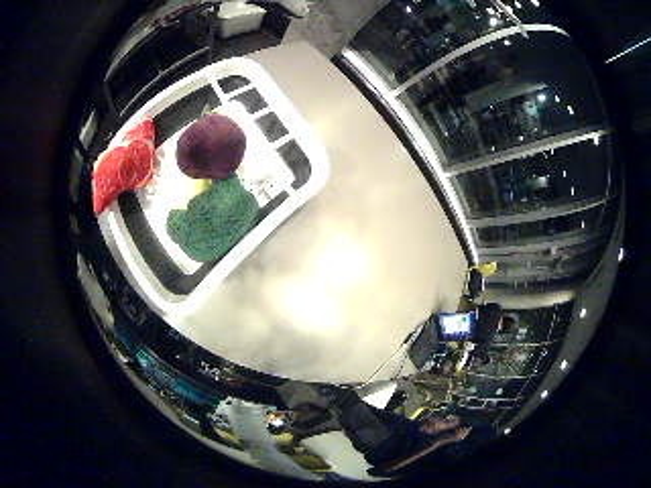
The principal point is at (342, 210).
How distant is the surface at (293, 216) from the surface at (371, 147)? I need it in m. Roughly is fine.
Approximately 0.36 m

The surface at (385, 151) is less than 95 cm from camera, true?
Yes

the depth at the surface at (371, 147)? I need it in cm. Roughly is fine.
Approximately 52 cm

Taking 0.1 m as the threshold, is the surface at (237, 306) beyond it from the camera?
Yes

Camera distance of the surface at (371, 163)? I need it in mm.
Approximately 511 mm

